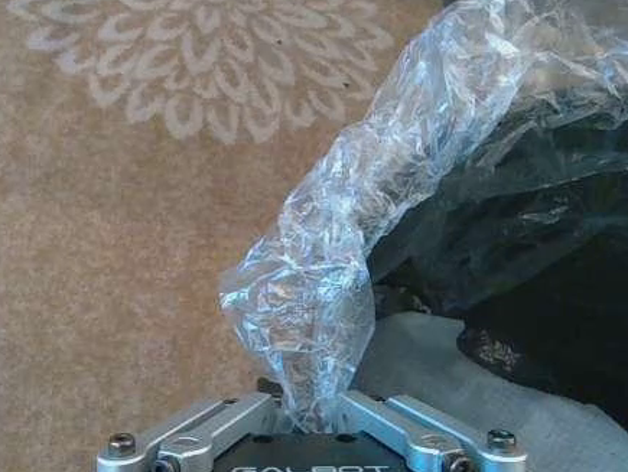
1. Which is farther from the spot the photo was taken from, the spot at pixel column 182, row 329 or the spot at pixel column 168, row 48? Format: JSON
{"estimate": "spot at pixel column 168, row 48"}
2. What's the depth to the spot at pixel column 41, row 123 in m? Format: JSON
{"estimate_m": 0.537}
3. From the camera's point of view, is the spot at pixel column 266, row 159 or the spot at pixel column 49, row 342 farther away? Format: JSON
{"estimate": "spot at pixel column 266, row 159"}
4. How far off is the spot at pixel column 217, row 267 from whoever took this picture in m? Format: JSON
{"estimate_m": 0.525}
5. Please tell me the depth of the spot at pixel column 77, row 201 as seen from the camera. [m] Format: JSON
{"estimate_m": 0.512}
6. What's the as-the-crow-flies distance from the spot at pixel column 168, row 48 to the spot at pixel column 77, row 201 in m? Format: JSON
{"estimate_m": 0.219}
